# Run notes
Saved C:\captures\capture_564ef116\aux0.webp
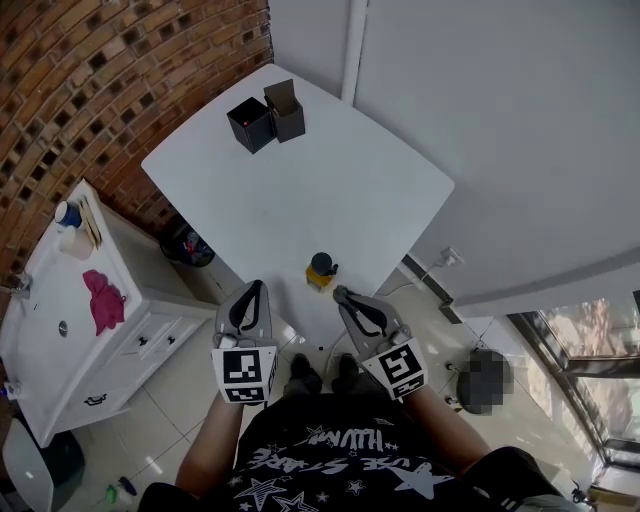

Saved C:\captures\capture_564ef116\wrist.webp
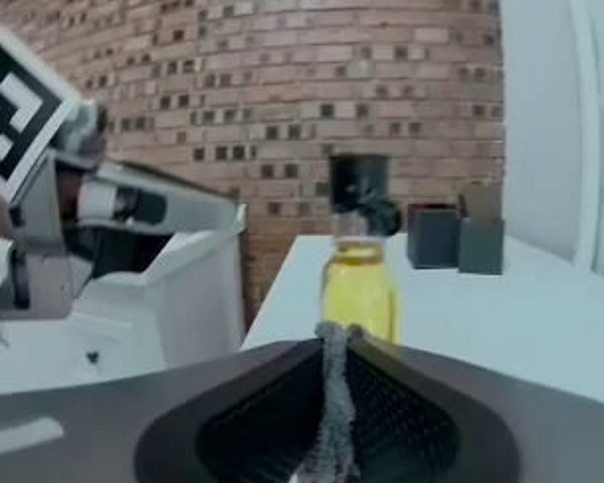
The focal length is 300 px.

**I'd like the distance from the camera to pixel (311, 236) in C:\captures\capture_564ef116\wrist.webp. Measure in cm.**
82.3 centimetres

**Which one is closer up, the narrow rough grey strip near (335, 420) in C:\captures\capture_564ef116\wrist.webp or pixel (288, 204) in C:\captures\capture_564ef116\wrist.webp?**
The narrow rough grey strip near (335, 420) in C:\captures\capture_564ef116\wrist.webp

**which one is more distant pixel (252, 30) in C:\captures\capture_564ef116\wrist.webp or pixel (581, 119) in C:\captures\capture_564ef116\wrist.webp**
Pixel (252, 30) in C:\captures\capture_564ef116\wrist.webp

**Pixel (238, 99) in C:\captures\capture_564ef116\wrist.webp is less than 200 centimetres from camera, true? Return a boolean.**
True

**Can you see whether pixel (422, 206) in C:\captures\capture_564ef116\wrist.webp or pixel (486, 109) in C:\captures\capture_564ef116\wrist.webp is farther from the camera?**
Pixel (486, 109) in C:\captures\capture_564ef116\wrist.webp

